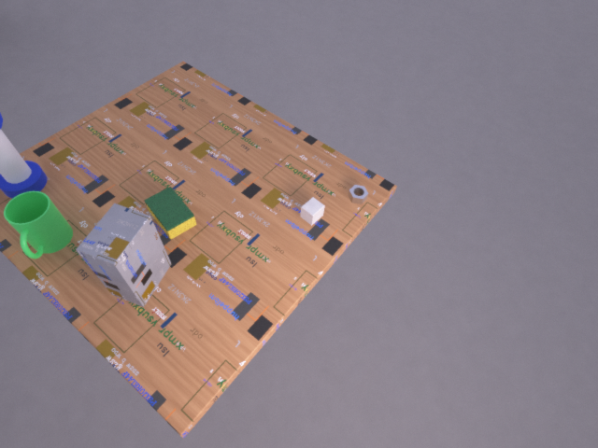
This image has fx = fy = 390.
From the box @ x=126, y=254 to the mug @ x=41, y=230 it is 9 inches.
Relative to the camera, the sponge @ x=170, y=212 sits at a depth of 32 inches.
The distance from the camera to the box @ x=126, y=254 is 24 inches.
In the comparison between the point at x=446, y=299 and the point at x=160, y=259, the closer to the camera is the point at x=160, y=259.
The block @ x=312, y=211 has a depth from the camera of 33 inches.
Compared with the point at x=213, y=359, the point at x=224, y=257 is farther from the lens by 5 inches.
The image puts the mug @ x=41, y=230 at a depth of 29 inches.
